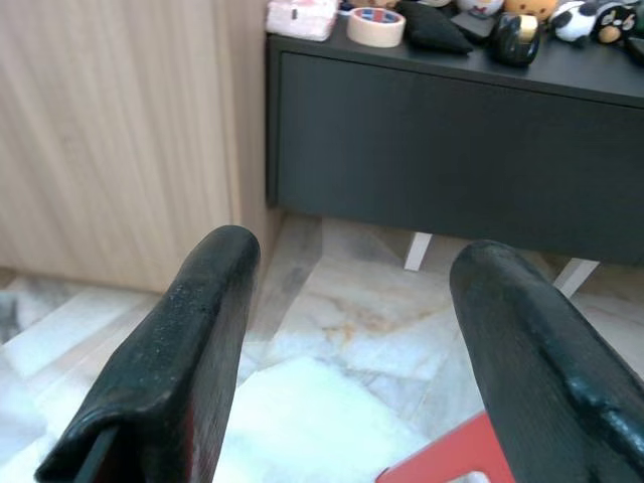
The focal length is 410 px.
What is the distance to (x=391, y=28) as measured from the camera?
669mm

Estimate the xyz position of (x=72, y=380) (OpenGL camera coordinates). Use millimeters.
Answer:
(-494, -278, -811)

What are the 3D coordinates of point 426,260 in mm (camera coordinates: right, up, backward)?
(294, -55, -1167)

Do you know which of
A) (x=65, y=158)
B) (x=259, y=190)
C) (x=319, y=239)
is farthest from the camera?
(x=319, y=239)

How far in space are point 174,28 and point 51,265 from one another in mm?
622

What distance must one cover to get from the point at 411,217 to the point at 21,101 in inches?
27.55

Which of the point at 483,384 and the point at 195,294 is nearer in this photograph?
the point at 195,294

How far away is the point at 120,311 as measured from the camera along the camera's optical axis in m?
0.934

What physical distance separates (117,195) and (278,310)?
1.470 ft

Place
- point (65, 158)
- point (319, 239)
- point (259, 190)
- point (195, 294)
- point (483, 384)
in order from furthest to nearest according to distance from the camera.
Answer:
point (319, 239) > point (259, 190) > point (65, 158) > point (483, 384) > point (195, 294)

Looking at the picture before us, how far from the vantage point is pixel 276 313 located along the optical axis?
0.979m

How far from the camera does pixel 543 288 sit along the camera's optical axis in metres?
0.077

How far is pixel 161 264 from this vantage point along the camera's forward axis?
81.6 centimetres

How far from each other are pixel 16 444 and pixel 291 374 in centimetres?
49.9

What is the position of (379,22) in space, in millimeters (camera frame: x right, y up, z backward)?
(97, 370, -694)

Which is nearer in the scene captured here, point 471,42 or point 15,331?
point 471,42

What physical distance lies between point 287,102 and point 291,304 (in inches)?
19.16

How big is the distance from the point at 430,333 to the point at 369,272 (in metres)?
0.228

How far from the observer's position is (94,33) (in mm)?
510

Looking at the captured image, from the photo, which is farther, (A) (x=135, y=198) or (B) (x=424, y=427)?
(B) (x=424, y=427)

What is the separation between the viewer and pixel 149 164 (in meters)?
0.643

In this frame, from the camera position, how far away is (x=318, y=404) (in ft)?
2.739

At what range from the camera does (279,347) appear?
0.915 meters
